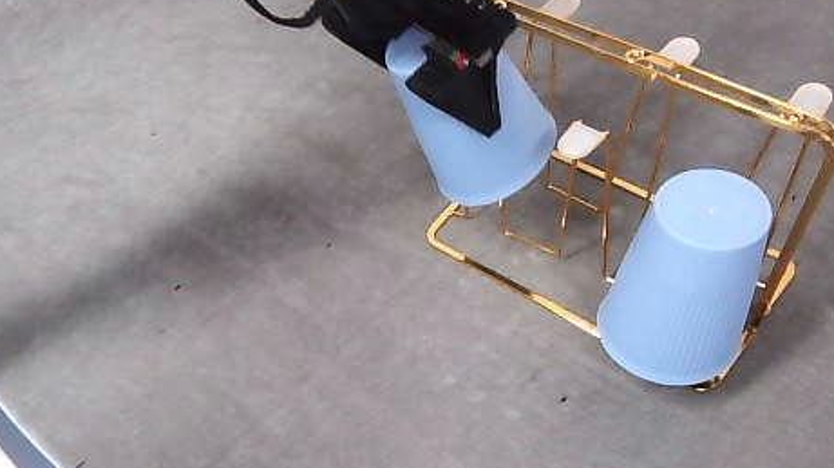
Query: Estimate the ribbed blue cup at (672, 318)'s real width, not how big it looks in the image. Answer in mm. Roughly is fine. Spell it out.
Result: sixty-nine millimetres
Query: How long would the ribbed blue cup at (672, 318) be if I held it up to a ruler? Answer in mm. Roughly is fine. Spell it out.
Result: one hundred twenty-five millimetres
